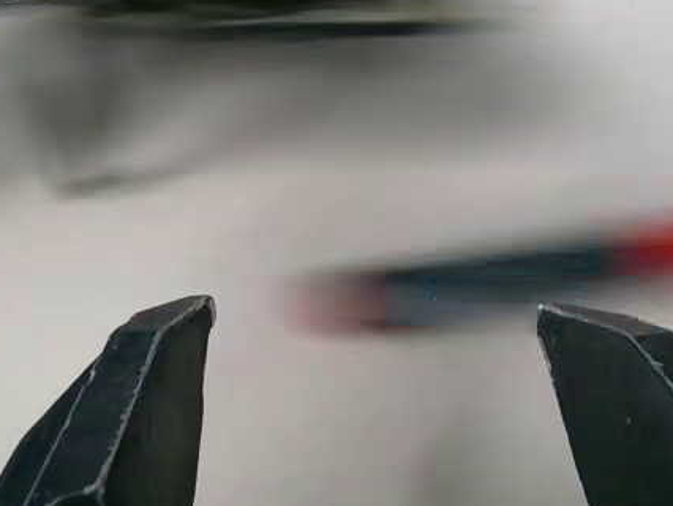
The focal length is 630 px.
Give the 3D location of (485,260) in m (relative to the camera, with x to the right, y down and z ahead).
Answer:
(0.045, 0.002, 0.190)

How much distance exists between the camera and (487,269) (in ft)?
0.616

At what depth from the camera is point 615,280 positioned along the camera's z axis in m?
0.181

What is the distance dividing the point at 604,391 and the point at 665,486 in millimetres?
16

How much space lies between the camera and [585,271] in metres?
0.184

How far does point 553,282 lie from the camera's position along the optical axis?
7.21 inches

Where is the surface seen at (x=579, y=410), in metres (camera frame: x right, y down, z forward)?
(0.035, 0.023, 0.091)

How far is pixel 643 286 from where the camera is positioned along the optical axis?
180 millimetres

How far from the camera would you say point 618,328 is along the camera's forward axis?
3.24 inches

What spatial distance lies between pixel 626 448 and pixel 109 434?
0.060 metres

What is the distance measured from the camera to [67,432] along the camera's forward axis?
6.3 centimetres

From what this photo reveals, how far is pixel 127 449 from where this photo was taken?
6.3cm

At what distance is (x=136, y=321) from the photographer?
8.2 cm

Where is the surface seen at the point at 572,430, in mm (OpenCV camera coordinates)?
(35, 26, 93)
